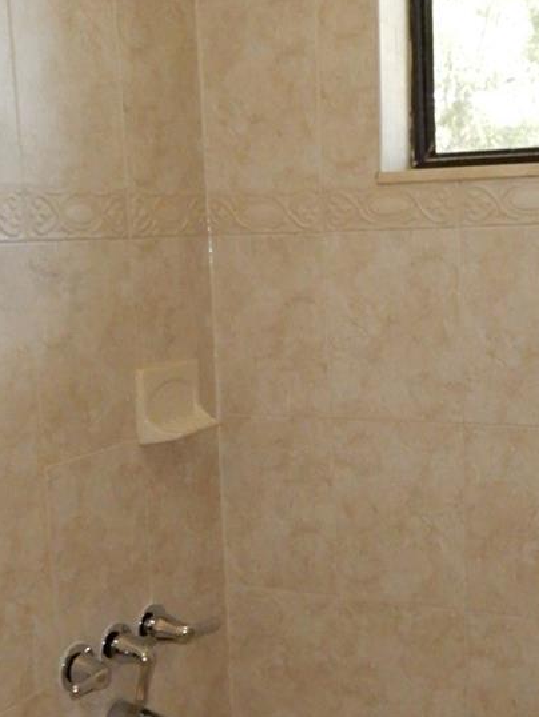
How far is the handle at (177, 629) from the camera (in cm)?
195.9
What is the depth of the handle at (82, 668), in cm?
174.2
